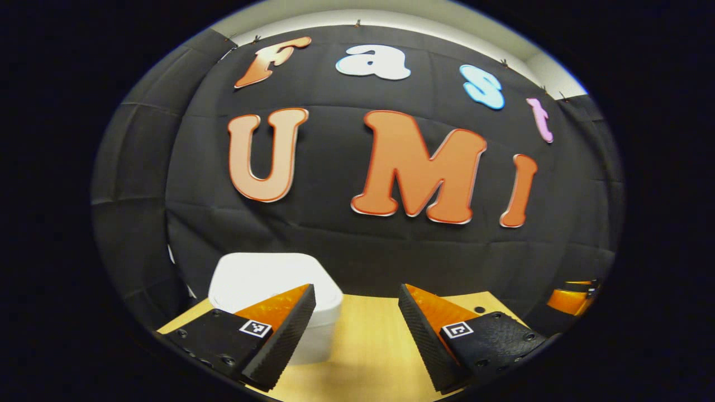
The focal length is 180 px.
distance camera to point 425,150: 439 millimetres
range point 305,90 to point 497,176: 692 millimetres
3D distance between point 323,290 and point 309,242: 272 millimetres
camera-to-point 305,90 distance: 437 millimetres
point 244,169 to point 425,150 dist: 549 millimetres
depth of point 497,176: 450 millimetres
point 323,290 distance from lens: 254 millimetres
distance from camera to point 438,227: 480 millimetres
